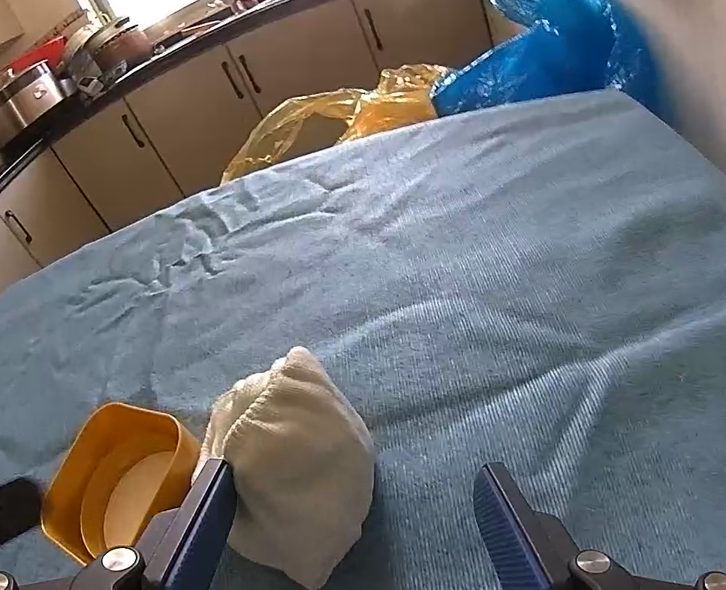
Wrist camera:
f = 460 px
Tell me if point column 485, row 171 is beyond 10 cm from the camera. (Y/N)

Y

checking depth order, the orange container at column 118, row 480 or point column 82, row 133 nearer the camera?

the orange container at column 118, row 480

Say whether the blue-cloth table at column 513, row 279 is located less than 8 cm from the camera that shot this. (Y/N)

N

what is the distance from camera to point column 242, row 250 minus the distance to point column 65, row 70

-108.9 cm

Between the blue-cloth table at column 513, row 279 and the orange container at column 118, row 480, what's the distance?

18.6 cm

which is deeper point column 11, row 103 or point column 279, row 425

point column 11, row 103

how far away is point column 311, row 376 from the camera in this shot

12.4 cm

